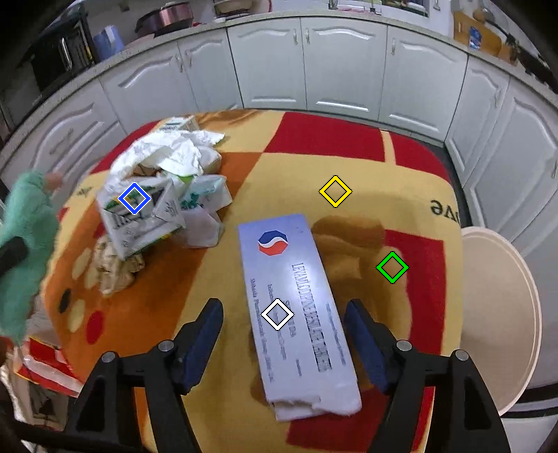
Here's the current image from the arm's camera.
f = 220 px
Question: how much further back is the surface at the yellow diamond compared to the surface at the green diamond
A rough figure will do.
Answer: 39 millimeters

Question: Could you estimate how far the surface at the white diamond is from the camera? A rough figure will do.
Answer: 104 millimeters

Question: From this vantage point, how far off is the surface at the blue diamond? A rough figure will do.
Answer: 100 millimeters

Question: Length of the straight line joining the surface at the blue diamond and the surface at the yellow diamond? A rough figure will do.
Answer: 148 millimeters

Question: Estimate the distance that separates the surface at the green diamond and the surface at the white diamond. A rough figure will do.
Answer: 85 millimeters

